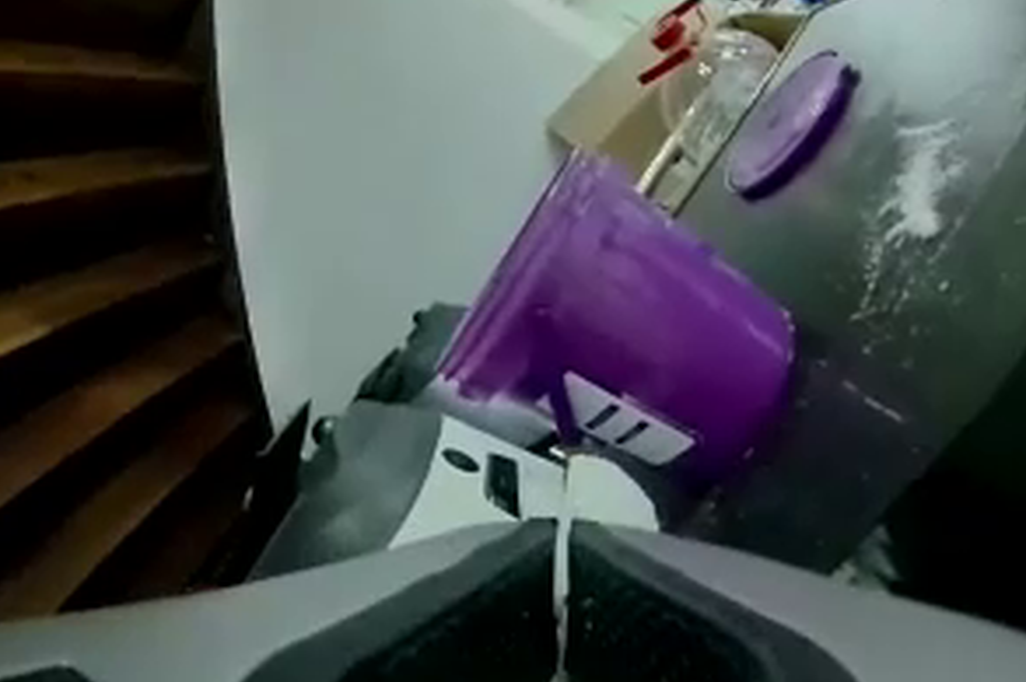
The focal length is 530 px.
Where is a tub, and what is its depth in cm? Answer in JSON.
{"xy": [618, 302], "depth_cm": 25.0}
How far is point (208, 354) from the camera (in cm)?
139.9
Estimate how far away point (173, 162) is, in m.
1.292
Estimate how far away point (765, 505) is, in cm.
23.2
